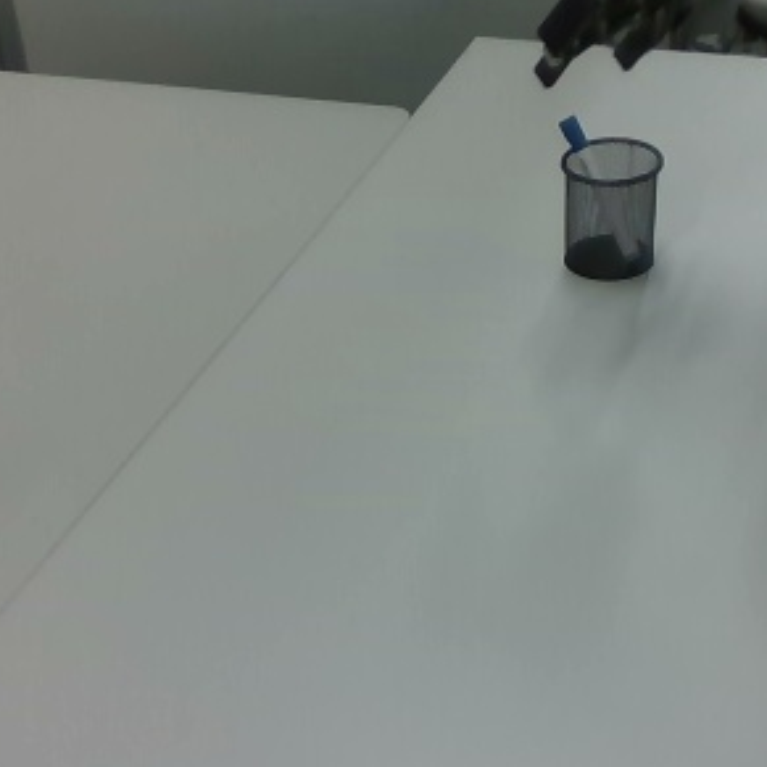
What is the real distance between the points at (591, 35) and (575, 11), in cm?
3.6
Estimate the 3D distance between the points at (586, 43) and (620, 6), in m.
0.04
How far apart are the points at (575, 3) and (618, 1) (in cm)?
3.4
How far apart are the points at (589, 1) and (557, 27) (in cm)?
5.6
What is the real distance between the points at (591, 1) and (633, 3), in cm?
4.7
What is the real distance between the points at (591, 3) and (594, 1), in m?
0.003
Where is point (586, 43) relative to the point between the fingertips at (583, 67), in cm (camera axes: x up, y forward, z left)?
0.1, -7.0, 0.7
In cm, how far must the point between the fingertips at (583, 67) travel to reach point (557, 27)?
7.3
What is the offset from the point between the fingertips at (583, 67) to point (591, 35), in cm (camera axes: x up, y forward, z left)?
0.6, -7.5, 0.3
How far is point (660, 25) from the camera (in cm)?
129.5
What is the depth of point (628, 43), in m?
1.35
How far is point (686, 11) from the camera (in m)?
1.31
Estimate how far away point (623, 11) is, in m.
1.25
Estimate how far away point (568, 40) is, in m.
1.25
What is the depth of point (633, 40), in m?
1.34
